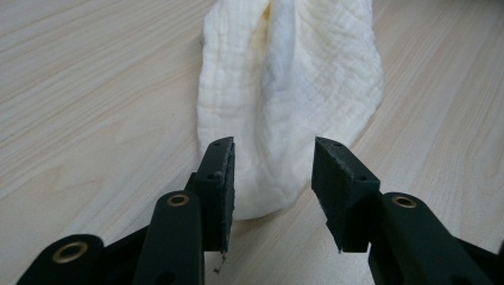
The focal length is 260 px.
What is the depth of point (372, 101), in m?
0.168
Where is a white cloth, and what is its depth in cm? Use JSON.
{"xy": [275, 102], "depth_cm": 13.4}
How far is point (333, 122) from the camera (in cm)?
15.7
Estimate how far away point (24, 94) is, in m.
0.155
